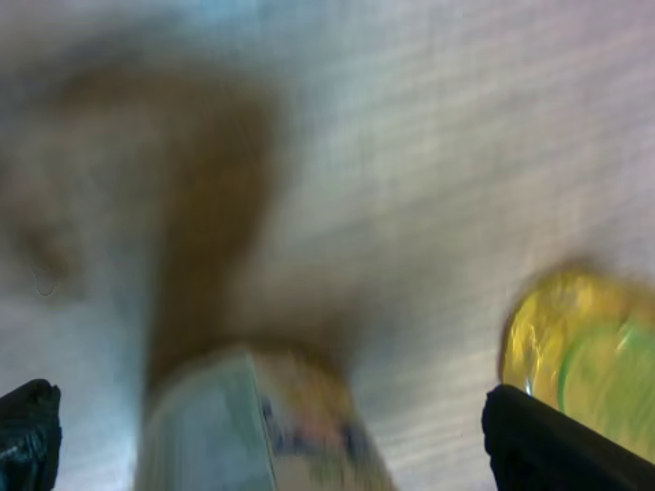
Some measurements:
**Question:** Is point (433, 221) at a shallower depth than point (149, 34)? True or false?
**Answer:** false

**Question:** Estimate how far from the lens point (388, 162) is. (in centimetres)
**Answer:** about 12.2cm

**Question:** Tell me the distance from the viewpoint to point (167, 57). (in centimetres)
**Answer:** about 9.6cm

**Question:** Which one is less deep in the scene, point (359, 22) or point (586, 131)?
**Answer:** point (359, 22)

**Question:** Depth of point (496, 127) from the viewer in centimetres?
**Answer:** about 12.8cm

